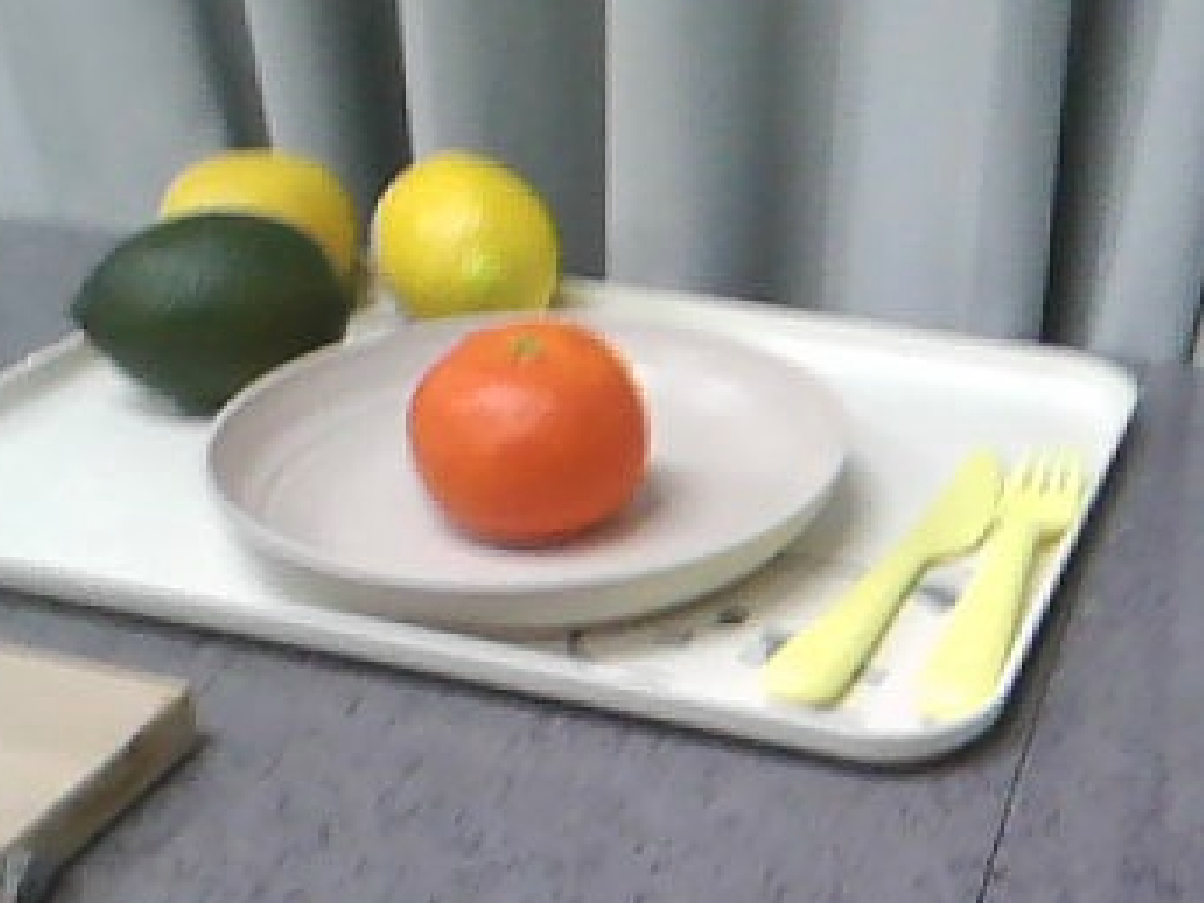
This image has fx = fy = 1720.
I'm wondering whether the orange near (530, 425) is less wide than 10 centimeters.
yes
